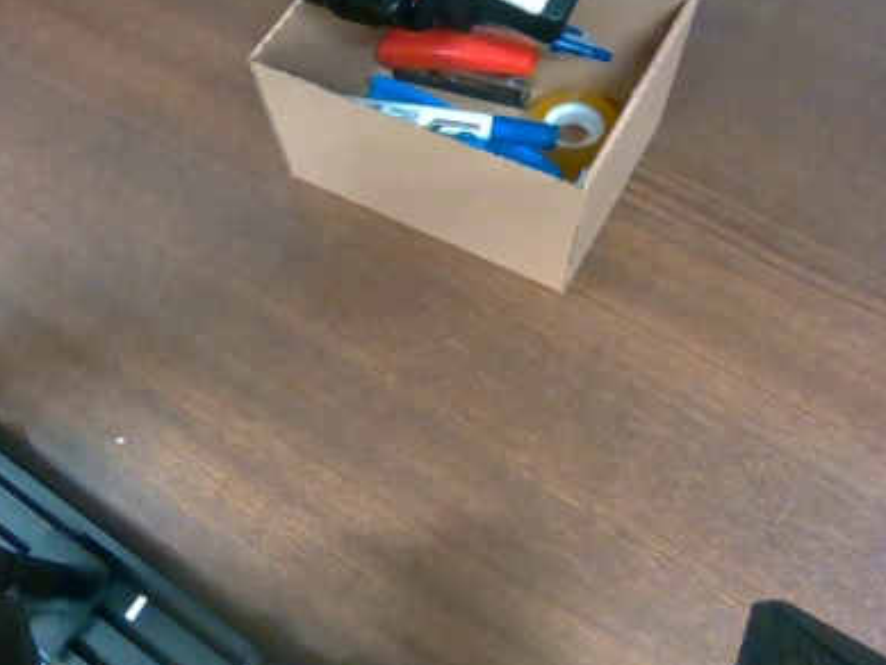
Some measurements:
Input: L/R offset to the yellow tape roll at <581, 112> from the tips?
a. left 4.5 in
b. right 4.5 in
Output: b
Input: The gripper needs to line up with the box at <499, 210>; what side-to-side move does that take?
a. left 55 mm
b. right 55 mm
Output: b
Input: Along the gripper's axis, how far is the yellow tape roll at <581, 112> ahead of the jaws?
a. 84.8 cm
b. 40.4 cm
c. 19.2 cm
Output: b
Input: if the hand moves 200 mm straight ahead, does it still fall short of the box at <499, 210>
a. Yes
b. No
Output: a
